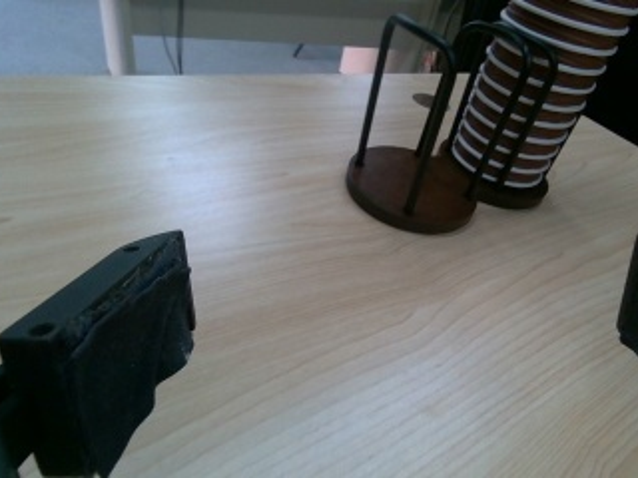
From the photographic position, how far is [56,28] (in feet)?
7.069

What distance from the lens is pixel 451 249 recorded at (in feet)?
1.002

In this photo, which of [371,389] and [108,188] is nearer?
[371,389]

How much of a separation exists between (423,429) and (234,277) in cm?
13.0

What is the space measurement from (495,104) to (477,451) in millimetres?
253

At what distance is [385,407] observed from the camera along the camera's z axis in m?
0.205

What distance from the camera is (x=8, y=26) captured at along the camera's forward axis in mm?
2071

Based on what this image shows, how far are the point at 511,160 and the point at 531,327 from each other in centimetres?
14.4

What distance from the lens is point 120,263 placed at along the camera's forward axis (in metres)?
0.076

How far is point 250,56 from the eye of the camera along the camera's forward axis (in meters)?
2.367

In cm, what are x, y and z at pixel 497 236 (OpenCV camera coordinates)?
(14.0, -0.2, 32.8)

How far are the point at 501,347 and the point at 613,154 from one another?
40.4cm

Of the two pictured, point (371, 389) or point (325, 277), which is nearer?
point (371, 389)

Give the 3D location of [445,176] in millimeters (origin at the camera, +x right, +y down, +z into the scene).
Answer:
(107, -53, 358)

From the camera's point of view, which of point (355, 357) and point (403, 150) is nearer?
point (355, 357)

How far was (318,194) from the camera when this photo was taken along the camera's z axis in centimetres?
32.9

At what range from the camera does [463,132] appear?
0.367 metres
